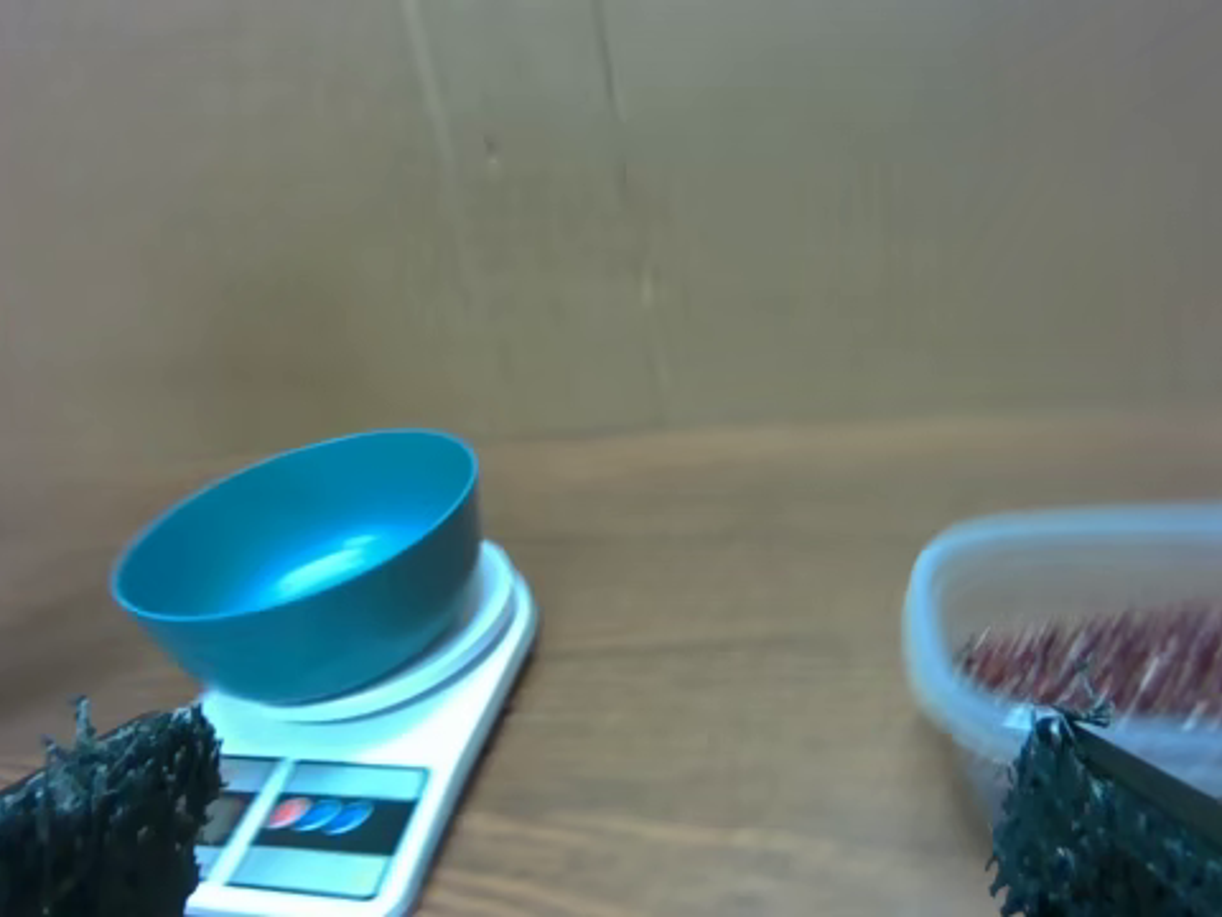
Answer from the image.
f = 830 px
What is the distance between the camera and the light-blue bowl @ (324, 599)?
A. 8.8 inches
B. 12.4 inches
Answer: B
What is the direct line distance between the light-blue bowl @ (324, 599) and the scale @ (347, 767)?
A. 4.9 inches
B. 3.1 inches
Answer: B
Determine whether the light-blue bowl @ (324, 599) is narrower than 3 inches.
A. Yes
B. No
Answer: B
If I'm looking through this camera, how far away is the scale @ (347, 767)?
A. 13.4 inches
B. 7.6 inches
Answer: A
